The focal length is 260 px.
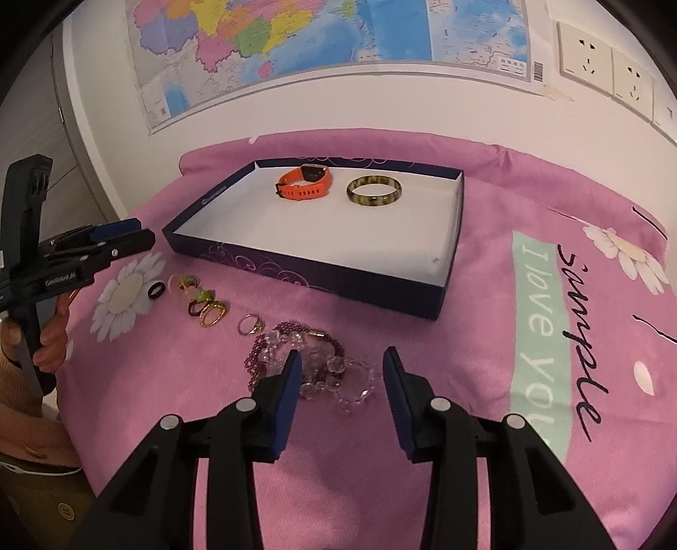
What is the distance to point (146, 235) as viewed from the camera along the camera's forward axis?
0.16 meters

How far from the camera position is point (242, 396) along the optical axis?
14.3 cm

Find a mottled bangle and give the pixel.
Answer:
[373,191]

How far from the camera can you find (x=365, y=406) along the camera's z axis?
13.1cm

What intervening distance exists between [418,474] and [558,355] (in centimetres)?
12.1

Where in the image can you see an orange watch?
(306, 183)

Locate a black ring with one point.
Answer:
[155, 291]

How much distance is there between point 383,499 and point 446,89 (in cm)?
42.3

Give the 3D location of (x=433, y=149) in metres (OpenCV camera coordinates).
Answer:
(0.131, -0.201, 0.305)

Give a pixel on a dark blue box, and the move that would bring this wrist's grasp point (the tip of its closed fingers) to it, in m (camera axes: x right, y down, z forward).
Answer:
(305, 271), offset (-0.025, -0.052, 0.050)

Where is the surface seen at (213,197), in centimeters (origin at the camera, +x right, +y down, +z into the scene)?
(-16.9, -12.8, 30.0)

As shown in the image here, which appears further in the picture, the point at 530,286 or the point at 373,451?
the point at 530,286

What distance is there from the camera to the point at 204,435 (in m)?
0.07

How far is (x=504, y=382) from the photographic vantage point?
123 millimetres

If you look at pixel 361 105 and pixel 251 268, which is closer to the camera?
pixel 251 268

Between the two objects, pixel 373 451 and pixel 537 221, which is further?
pixel 537 221

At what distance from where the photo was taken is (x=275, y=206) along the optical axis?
287 millimetres

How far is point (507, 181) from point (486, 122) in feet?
0.29

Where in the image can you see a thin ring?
[250,325]

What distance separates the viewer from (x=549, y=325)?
140mm

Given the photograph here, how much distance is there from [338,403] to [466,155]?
13.40 inches

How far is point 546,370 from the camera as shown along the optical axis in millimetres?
121

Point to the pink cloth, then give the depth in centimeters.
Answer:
(529, 339), 13.8 centimeters
